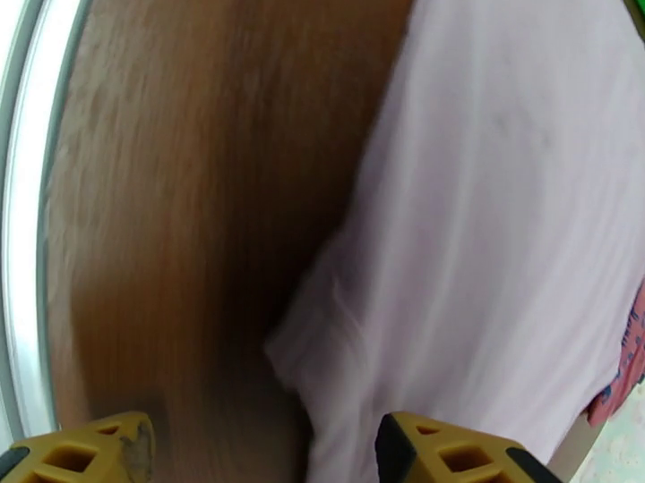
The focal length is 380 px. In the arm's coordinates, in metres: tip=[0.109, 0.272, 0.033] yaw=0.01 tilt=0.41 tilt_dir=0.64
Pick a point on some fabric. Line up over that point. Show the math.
Fabric: pixel (467, 299)
Spot straight below the gripper: (259, 375)
Gap right in the image ≈ 0.085 m
Gap up in the image ≈ 0.011 m
Image right, in the arm's axes = (cos(yaw), sin(yaw)) = (cos(0.01), sin(0.01)) = (1.000, 0.010)
Image up, in the arm's axes = (-sin(yaw), cos(yaw)) = (-0.010, 1.000)
Move = gap right × image right + gap up × image up = 0.085 × (1.000, 0.010) + 0.011 × (-0.010, 1.000) = (0.085, 0.012) m
Target = tip + move = (0.109, 0.272) + (0.085, 0.012) = (0.194, 0.284) m
Distance to move = √(0.085² + 0.012²) = 0.086 m
Lined up before moving (within 0.02 m)? 0.086 ≥ 0.02, so no
